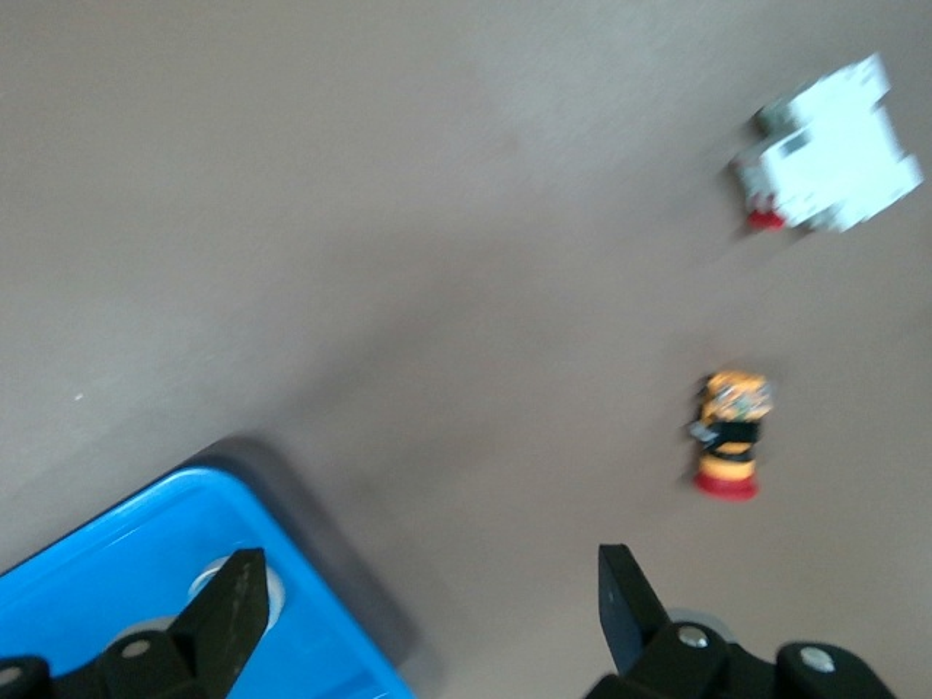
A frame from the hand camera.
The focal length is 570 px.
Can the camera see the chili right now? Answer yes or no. no
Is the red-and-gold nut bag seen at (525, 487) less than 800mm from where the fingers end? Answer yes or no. I'd need a view that shows the red-and-gold nut bag, and this one doesn't.
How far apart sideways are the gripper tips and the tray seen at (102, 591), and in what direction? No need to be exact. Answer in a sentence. It's 258mm left.
